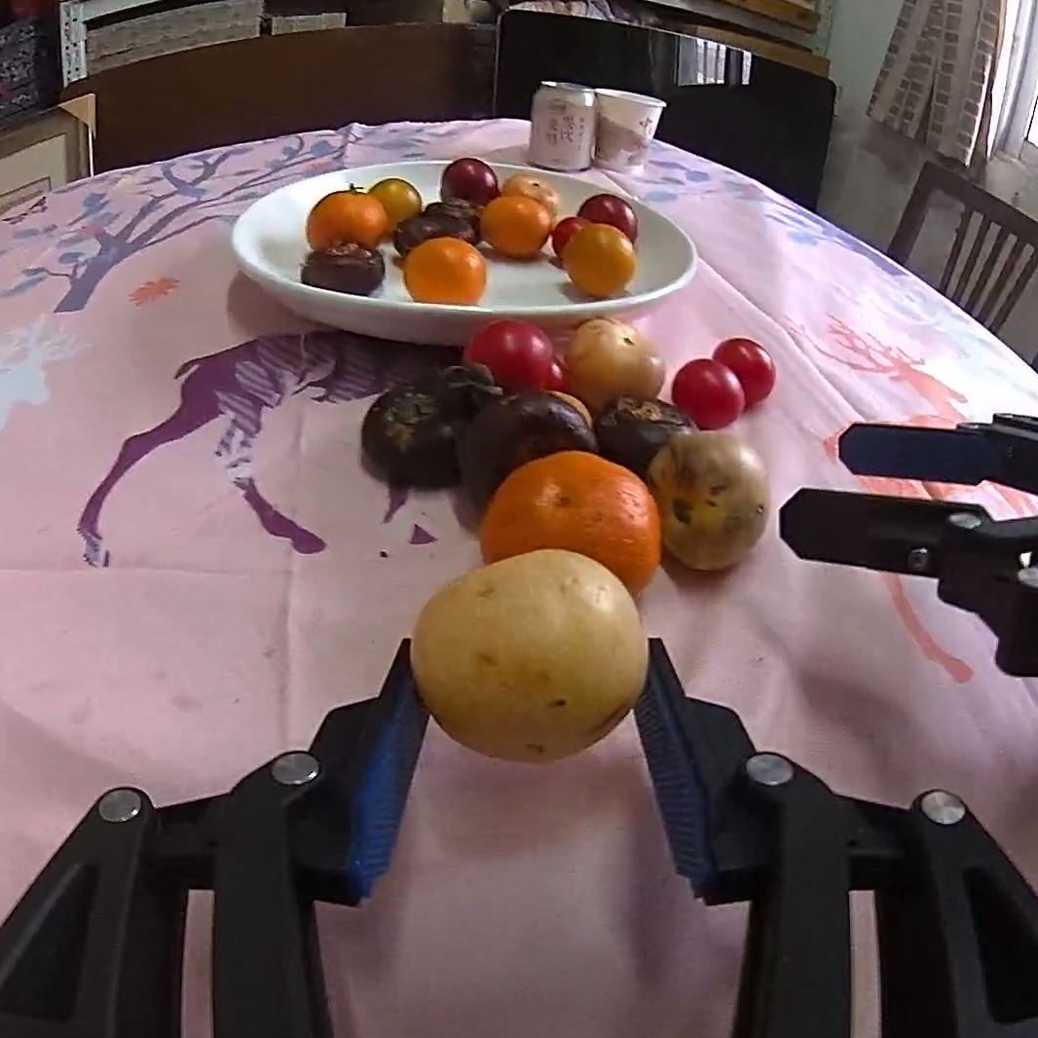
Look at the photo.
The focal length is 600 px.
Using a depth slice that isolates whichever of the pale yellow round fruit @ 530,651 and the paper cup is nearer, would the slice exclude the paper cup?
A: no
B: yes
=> B
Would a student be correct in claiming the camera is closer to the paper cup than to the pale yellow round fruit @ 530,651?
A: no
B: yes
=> A
